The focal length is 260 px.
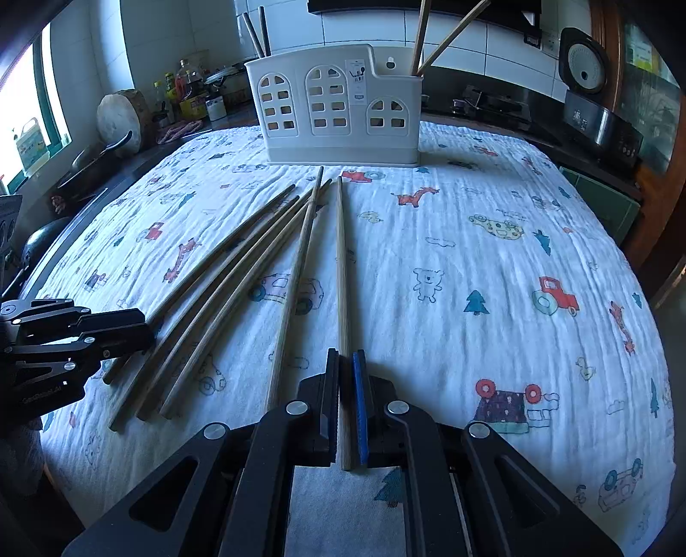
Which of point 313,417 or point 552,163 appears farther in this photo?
point 552,163

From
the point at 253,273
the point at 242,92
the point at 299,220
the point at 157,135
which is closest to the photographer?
the point at 253,273

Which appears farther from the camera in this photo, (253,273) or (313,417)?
(253,273)

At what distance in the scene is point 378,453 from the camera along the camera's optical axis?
0.061 metres

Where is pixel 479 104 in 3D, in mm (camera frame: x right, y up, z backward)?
(431, 586, -585)

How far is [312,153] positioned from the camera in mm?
280

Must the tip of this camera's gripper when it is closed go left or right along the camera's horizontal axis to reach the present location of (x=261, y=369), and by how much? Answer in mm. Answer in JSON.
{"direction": "left", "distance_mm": 43}

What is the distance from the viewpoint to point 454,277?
6.33 inches

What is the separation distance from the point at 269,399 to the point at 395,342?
0.071 meters

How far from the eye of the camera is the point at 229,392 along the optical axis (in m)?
0.123

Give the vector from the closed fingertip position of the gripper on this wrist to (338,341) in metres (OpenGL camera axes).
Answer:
(-0.003, 0.010, -0.009)

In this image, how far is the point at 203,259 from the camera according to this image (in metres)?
0.184

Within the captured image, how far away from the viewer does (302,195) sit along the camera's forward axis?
23.3 cm

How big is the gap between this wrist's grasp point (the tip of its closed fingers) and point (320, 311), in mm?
37

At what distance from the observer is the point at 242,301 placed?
16.1 cm

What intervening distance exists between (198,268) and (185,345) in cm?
6.4

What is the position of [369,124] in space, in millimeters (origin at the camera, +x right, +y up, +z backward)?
(29, 178, -238)

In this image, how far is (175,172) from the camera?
14.18 inches

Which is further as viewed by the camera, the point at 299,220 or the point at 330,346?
the point at 299,220

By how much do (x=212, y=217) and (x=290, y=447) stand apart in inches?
9.26

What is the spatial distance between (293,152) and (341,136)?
0.214 feet

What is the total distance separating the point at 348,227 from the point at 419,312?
8.9cm

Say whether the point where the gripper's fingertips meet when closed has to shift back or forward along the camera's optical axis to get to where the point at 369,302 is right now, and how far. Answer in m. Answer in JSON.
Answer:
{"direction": "forward", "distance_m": 0.024}

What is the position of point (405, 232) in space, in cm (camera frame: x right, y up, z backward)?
(4.8, 4.4, -19.1)

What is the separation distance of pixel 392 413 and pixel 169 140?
978 millimetres

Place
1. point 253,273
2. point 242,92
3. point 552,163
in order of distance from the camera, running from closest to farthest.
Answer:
1. point 253,273
2. point 552,163
3. point 242,92

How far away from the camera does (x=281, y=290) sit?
16.4 centimetres
